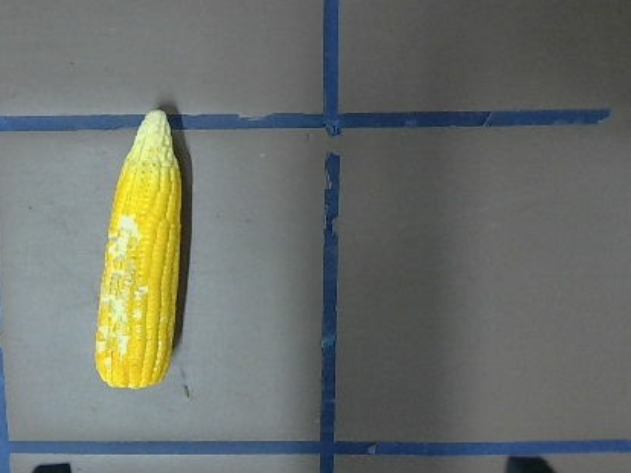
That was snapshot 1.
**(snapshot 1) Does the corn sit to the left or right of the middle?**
left

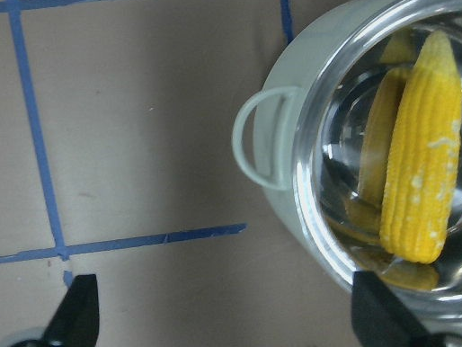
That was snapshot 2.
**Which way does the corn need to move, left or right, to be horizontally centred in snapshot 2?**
left

